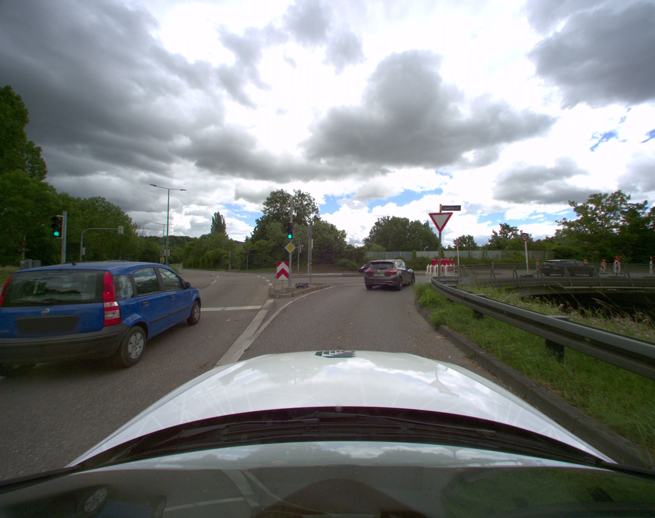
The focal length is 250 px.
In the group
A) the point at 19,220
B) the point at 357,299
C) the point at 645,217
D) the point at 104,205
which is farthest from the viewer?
the point at 104,205

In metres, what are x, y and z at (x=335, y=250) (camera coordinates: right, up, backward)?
(0.48, 0.93, -32.56)

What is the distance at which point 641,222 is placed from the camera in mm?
31313

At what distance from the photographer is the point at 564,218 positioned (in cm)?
3540

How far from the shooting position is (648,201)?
104 ft

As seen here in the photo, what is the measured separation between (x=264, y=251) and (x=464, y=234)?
6416 cm

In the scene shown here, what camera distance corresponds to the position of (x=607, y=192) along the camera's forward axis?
3447 cm

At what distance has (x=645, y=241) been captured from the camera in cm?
3174

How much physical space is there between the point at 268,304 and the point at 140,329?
473cm

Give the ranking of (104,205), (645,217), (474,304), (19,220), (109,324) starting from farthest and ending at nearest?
(104,205)
(645,217)
(19,220)
(474,304)
(109,324)

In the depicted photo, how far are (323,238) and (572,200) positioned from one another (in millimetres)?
37150

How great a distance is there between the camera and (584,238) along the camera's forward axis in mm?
37625

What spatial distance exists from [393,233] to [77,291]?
53778 millimetres

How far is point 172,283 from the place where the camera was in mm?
4986

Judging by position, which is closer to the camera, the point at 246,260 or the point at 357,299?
the point at 357,299

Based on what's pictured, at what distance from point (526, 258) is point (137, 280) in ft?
136

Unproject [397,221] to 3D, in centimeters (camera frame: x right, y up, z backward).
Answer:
(1559, 851, -5818)

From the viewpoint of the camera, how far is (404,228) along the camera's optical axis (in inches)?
2250

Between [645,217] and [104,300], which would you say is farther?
[645,217]

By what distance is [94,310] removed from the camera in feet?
10.4

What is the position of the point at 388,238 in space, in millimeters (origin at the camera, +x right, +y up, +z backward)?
(13380, 4479, -58128)

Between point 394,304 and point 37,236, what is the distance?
252ft

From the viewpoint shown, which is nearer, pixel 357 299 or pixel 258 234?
pixel 357 299
